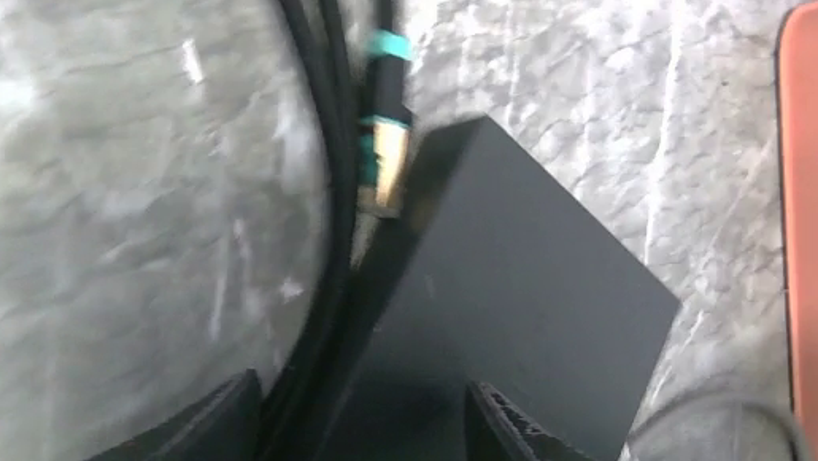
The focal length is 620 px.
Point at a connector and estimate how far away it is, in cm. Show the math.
Pixel: (383, 112)
Opposite edges: (381, 217), (390, 34)
Apparent size = √((390 - 381)² + (217 - 34)²) = 183 px
Real size ≈ 4.7 cm
Distance = focal length · real size / apparent size = 620 · 4.7 / 183 = 15.9 cm
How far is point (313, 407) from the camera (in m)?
0.143
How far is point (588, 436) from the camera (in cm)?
18.5
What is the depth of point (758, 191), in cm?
26.4
